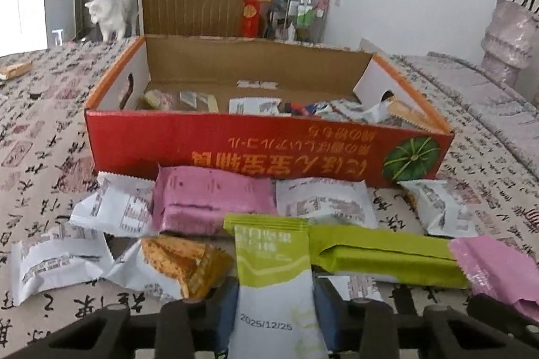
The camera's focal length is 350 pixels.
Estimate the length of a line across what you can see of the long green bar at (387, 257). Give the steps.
Real span ≈ 3.5 cm
Endpoints: (384, 280), (391, 230)
Span in pixels = √((391 − 384)² + (280 − 230)²) = 50 px
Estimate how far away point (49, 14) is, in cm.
200.1
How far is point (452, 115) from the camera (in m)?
0.526
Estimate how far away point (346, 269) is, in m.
0.224
